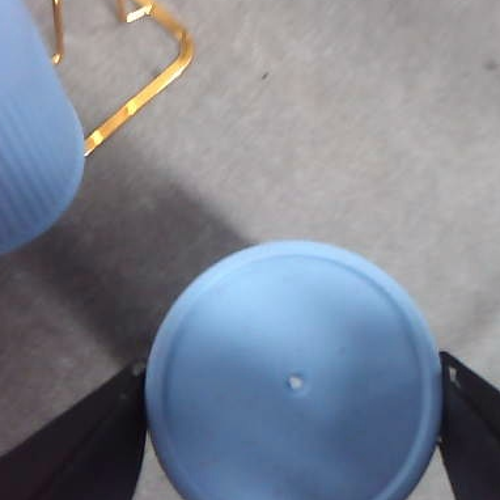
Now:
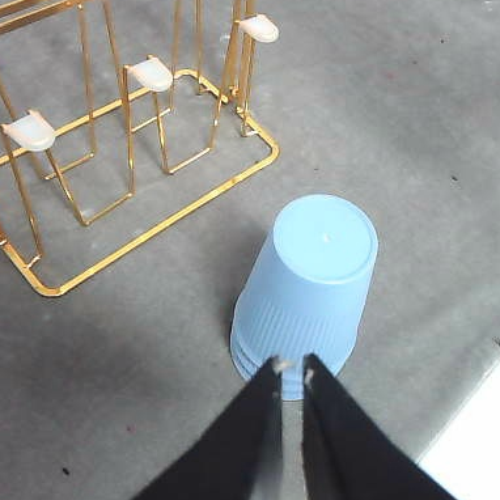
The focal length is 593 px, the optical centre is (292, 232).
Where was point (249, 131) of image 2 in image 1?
[132, 10]
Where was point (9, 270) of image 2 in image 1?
out of view
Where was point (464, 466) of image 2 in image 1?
out of view
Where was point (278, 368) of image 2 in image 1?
on the gripper
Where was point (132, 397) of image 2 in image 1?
out of view
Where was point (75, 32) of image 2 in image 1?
out of view
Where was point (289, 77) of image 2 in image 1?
out of view
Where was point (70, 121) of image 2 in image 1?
out of view
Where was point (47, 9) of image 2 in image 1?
out of view
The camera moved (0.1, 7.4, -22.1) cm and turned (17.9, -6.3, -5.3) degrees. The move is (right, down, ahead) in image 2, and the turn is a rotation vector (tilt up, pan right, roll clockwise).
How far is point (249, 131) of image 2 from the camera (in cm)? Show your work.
Same point in image 1: (132, 10)
Lens distortion: small
Without the rotation = (132, 10) rotated by (-17.9, 6.3, 5.3) degrees = (220, 198)
Disparity in y = 198 − 131 = 67 px
Pixels from centre = 198 − 232 = -34 px
Depth = (focal length × move down − pixels from centre × move ahead) / disparity = (593 × 7.4 − (-34) × (-22.1)) / 67 = (4388.2 − 751.4) / 67 = 3636.8 / 67 = 54.3 cm
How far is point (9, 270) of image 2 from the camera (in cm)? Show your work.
Same point in image 1: out of view, so can't triangulate
Depth by eye ≈ 43.2 cm
